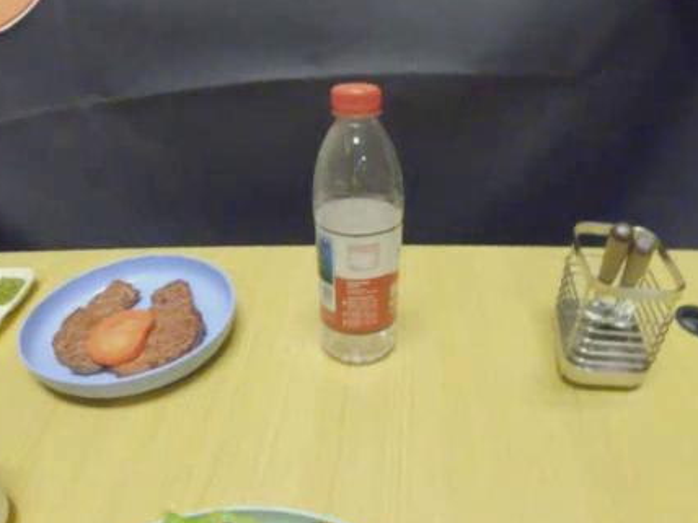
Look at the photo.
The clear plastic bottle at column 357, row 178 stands 21.7 cm high.
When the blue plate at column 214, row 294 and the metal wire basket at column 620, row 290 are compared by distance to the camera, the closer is the metal wire basket.
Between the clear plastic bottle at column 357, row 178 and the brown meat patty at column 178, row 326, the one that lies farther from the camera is the brown meat patty.
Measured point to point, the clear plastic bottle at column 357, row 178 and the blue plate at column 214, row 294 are 22.5 cm apart.
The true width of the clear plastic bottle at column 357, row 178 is 6.0 cm.
